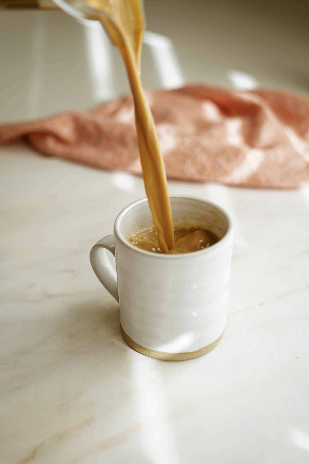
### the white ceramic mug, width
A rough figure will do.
I'd put it at 9 cm.

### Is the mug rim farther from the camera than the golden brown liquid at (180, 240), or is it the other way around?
The golden brown liquid is the farther one.

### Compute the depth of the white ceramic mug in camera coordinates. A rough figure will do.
48 cm.

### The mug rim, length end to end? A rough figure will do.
I'd guess 8 cm.

